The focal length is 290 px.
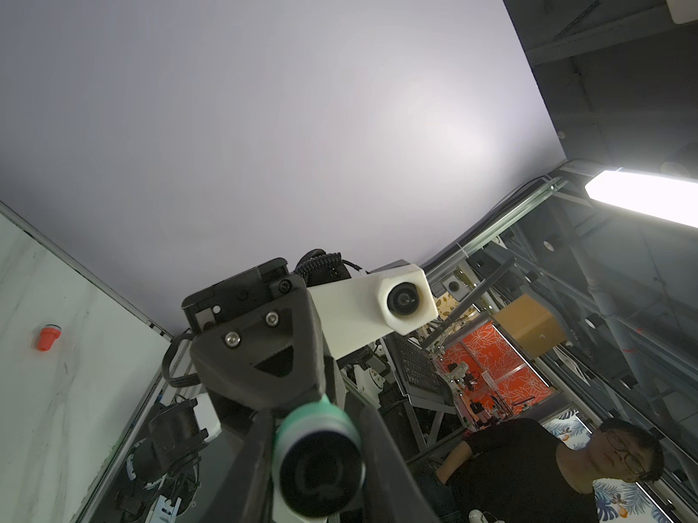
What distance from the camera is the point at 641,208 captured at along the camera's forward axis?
0.52 meters

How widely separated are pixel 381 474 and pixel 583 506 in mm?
1610

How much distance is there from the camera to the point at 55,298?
1.629ft

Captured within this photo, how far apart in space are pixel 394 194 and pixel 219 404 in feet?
1.94

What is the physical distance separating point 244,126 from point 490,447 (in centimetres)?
165.7

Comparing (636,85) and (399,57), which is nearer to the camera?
(399,57)

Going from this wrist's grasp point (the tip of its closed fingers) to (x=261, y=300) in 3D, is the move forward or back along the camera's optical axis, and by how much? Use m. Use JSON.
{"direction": "forward", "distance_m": 0.072}

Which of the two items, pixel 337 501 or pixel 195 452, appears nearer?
pixel 337 501

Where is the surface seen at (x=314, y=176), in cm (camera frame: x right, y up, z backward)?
(-7.8, 17.2, -63.1)

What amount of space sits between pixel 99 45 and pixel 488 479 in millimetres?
1892

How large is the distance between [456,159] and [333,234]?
0.31 m

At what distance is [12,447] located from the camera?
349 mm

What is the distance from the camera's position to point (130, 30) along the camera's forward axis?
0.48m

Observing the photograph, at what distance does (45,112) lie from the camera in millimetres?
505

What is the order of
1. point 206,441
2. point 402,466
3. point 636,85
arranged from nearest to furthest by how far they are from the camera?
point 402,466, point 206,441, point 636,85

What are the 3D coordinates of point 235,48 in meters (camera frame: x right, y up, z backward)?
(-0.210, 0.366, -0.516)

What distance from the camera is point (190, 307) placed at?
159mm

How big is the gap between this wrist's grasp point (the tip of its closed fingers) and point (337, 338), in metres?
0.10

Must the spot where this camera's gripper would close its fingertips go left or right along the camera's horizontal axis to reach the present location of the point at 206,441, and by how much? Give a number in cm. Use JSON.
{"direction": "left", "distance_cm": 20.8}

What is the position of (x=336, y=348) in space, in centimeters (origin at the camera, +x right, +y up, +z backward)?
(-0.9, -5.4, -19.4)

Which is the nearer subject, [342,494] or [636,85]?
[342,494]

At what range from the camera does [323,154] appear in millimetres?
615

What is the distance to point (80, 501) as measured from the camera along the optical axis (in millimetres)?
377

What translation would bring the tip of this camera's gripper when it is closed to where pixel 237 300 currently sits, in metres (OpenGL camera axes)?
(-0.056, 0.028, -0.070)

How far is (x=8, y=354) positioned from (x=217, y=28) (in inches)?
23.75

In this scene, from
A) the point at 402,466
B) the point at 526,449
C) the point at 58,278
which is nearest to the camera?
the point at 402,466

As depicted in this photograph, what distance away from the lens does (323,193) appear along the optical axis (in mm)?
649
